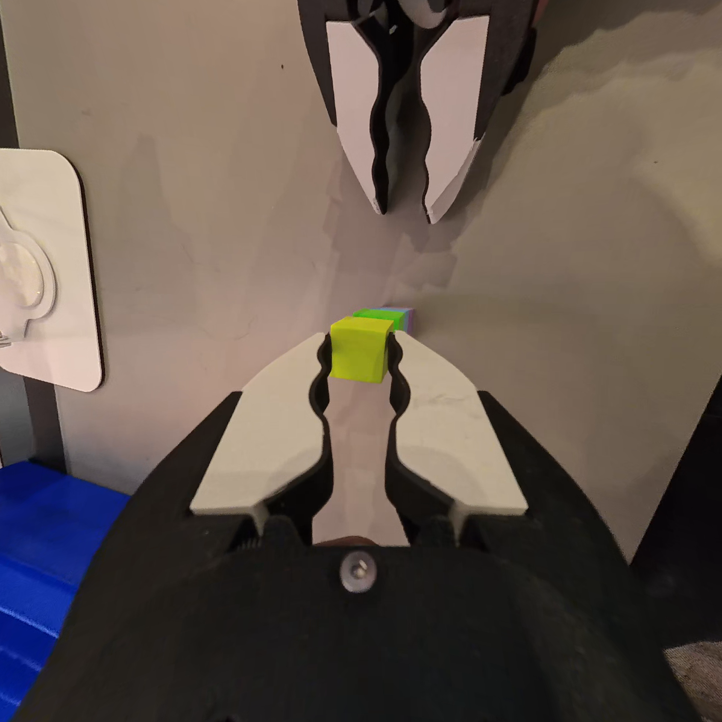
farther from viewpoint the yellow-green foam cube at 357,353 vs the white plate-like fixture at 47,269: white plate-like fixture
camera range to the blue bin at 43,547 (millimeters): 269
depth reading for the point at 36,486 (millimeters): 343
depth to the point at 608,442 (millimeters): 212
